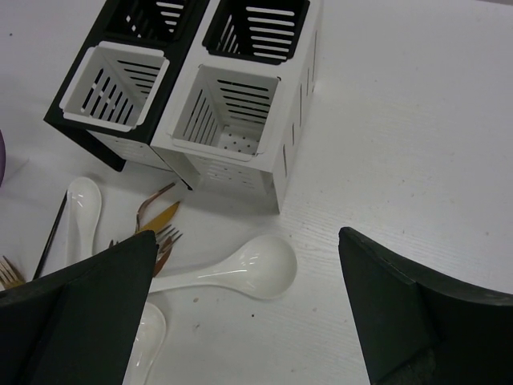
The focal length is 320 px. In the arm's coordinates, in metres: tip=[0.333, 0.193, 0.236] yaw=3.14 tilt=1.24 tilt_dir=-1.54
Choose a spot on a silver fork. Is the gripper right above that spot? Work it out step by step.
Silver fork: at (11, 278)
Where the gripper would land: (273, 279)
Error right in the picture ≈ -0.309 m
Error up in the picture ≈ 0.008 m
Picture right, in the arm's axes = (cos(yaw), sin(yaw)) = (cos(3.14), sin(3.14)) = (-1.000, 0.002)
Picture up, in the arm's axes = (-sin(yaw), cos(yaw)) = (-0.002, -1.000)
Move = error right × picture right + error up × picture up = -0.309 × (-1.000, 0.002) + 0.008 × (-0.002, -1.000) = (0.309, -0.009) m
Target = tip + move = (0.333, 0.193) + (0.309, -0.009) = (0.642, 0.184) m
Length of the move = √(0.309² + (-0.009)²) = 0.309 m
Lined up (within 0.02 m)? 0.309 ≥ 0.02, so no
